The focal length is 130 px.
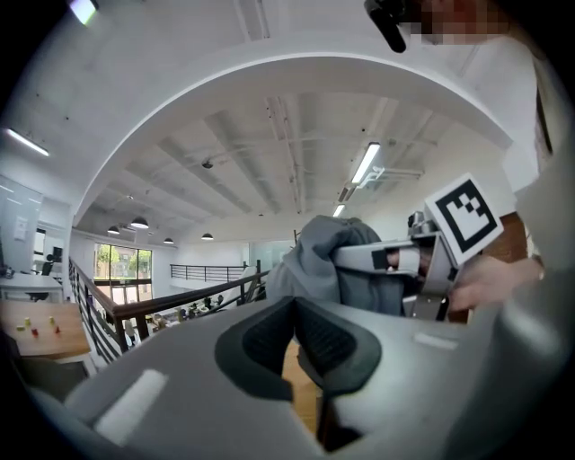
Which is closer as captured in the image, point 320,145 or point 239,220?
point 320,145

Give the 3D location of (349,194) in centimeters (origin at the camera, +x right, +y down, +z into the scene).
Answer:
(158.5, -96.7, 359.2)

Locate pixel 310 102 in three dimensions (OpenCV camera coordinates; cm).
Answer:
(29.2, -207.7, 174.3)

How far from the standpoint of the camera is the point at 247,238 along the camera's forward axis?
22.124ft

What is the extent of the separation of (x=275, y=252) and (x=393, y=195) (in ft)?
18.764

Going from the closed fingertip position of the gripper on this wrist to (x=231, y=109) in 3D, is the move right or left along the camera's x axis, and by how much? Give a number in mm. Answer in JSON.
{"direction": "left", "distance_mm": 1070}

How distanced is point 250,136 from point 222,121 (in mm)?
637

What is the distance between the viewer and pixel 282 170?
12.260 feet

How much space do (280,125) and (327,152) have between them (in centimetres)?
130.7

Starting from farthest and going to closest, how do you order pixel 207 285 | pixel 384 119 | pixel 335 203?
pixel 207 285, pixel 335 203, pixel 384 119

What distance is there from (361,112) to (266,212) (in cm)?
583.8

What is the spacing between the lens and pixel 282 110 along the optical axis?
5.707 ft

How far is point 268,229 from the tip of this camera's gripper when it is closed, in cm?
680.8

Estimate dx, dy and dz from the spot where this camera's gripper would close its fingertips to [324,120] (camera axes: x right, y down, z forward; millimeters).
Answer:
(585, -2052, 1970)

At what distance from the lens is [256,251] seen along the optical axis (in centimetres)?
693.0

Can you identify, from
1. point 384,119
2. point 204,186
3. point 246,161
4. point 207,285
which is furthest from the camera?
point 207,285

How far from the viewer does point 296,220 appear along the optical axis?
6757mm

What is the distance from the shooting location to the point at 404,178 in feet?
8.595

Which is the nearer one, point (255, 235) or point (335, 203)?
point (335, 203)

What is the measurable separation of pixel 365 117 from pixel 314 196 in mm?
3443

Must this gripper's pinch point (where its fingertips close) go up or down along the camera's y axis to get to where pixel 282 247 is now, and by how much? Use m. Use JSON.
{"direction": "down", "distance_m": 0.914}

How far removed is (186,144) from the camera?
2.367 metres

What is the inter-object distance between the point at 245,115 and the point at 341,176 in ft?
9.894

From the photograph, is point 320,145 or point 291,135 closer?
point 291,135

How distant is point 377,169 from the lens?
7.875 ft

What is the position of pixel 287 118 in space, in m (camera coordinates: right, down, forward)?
(-0.095, -1.883, 1.925)

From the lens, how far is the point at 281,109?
169.9 cm
